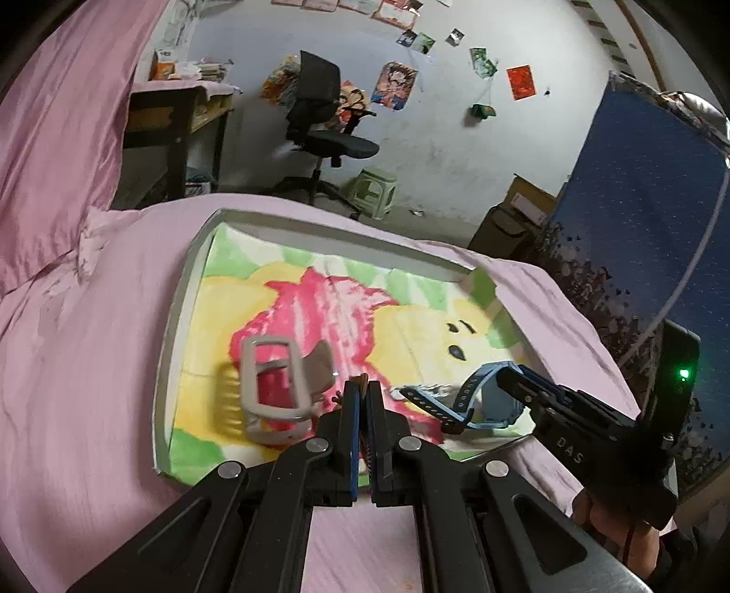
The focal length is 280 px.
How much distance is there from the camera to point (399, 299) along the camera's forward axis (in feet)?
0.986

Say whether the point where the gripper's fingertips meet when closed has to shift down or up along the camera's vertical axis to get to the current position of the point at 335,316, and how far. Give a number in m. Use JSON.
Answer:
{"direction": "up", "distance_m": 0.036}

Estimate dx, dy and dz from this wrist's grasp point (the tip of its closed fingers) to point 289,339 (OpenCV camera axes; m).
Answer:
(-0.043, -0.022, 0.036)

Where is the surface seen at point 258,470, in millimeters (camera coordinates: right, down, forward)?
(-30, 45, 70)

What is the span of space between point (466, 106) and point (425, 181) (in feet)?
2.522

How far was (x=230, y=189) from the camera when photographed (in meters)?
1.592

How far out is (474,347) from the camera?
0.962ft

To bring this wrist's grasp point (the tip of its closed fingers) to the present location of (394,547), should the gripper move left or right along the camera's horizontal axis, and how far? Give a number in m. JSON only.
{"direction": "right", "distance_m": 0.019}

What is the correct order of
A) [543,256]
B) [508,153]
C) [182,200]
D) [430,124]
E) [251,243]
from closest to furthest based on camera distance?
[251,243]
[182,200]
[543,256]
[430,124]
[508,153]

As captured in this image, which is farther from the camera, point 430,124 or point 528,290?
point 430,124

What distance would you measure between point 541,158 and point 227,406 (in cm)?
324.2

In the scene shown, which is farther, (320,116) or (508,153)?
(508,153)

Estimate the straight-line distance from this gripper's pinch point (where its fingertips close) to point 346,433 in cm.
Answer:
4.7

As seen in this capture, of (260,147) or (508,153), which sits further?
(508,153)

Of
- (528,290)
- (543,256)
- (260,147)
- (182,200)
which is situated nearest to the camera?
(182,200)

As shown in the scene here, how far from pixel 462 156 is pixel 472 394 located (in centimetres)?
240.3

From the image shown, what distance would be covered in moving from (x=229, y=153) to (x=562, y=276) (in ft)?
6.767

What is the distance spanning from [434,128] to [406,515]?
2293 millimetres

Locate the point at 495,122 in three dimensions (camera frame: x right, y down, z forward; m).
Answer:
(1.152, -1.665, 1.760)

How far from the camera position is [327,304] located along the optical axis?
0.806 feet

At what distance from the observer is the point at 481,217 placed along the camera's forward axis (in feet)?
8.161

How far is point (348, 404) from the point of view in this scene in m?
0.100

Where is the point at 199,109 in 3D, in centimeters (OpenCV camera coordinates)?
(-59.6, -76.9, 68.9)

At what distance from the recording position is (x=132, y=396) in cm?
12.2

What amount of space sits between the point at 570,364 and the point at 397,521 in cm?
39.5

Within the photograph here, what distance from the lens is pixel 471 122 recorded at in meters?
1.735

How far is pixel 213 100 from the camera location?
75.7 cm
